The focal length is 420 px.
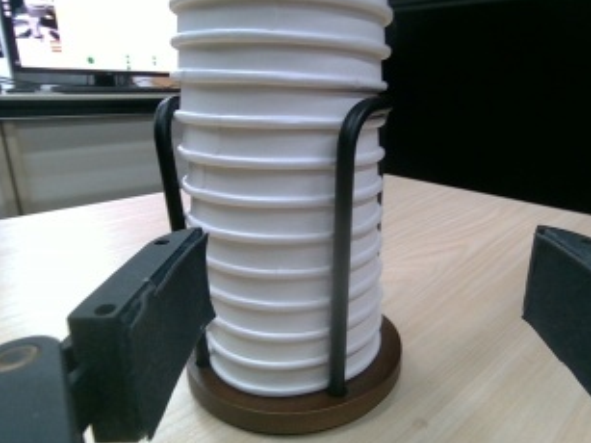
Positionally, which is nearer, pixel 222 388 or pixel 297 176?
pixel 297 176

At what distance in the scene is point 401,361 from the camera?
20.0 cm

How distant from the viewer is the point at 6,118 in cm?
119.7

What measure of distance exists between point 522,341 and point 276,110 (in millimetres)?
192

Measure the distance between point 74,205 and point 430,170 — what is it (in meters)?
1.160

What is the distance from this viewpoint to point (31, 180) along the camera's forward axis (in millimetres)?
1321

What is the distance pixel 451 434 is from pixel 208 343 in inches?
4.37

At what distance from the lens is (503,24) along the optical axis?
24.38 inches

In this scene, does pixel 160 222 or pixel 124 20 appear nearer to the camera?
pixel 160 222

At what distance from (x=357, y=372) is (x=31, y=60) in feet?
5.722

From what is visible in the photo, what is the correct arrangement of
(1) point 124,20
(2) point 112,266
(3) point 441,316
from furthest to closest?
(1) point 124,20 → (2) point 112,266 → (3) point 441,316

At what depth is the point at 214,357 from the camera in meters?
0.188

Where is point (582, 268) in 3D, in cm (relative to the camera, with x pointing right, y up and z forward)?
(5.5, -0.9, 7.6)

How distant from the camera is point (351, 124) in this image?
0.142 m

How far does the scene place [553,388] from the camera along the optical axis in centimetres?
19.0

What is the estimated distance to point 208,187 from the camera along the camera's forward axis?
0.158 metres

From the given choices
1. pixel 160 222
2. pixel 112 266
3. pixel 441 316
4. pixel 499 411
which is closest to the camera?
pixel 499 411

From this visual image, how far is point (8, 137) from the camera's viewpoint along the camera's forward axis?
126.0 cm

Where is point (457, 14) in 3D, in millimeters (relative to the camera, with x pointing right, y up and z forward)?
(269, 344, 674)

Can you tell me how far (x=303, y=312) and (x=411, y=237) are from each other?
9.64 inches

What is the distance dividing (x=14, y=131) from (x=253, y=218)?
1388 mm

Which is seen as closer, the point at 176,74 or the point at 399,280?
the point at 176,74

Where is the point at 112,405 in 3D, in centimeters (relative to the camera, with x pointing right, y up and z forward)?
(-2.9, -2.9, 6.8)
